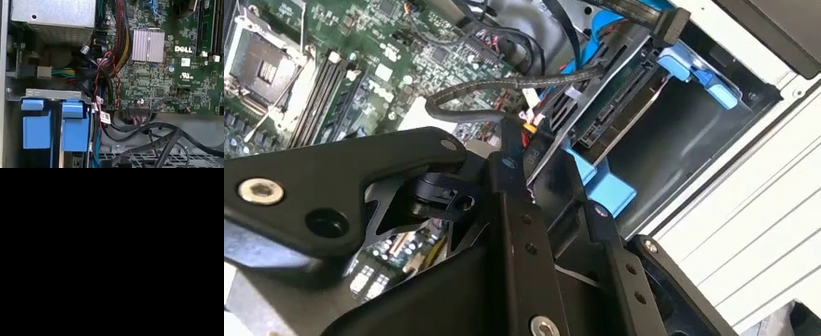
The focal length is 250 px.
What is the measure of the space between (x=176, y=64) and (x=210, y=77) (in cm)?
5.7

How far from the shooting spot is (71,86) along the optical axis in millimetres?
290

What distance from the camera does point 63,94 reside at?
203 mm

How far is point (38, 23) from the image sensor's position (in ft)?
0.622

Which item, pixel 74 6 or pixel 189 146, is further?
pixel 189 146

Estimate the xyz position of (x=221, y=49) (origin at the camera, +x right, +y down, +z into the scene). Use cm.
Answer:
(15.9, -5.0, 37.0)

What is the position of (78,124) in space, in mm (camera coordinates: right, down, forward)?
(-27, 32, 201)

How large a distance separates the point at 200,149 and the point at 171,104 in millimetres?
76

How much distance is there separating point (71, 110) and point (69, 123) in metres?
0.011

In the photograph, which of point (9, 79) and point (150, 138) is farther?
point (150, 138)

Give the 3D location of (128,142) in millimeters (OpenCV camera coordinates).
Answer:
(23, 86, 370)

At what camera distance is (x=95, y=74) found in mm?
298

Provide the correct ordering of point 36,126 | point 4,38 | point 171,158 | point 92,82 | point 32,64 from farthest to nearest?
point 171,158 → point 92,82 → point 32,64 → point 36,126 → point 4,38

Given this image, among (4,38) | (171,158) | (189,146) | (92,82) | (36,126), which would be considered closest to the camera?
(4,38)

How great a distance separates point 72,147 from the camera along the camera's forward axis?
0.198 metres

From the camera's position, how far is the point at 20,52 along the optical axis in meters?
0.213

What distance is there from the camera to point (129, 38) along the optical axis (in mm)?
284

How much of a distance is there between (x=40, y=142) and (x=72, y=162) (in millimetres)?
31

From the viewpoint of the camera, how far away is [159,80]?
1.186 ft

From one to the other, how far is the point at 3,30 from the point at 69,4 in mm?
52

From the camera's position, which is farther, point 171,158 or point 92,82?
point 171,158

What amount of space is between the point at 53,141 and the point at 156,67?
0.200 m

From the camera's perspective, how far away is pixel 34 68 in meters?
0.218
